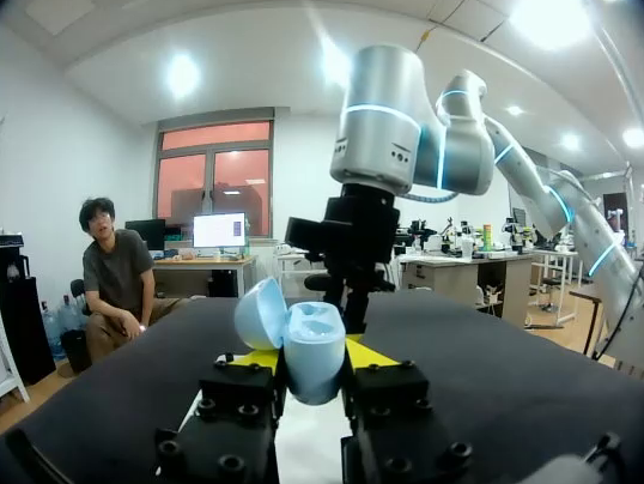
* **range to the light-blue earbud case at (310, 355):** 9 centimeters
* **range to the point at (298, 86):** 230 centimeters
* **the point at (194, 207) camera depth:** 279 centimeters
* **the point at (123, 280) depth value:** 98 centimeters
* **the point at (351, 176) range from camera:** 26 centimeters
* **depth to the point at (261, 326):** 9 centimeters
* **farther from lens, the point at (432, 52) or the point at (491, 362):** The point at (432, 52)
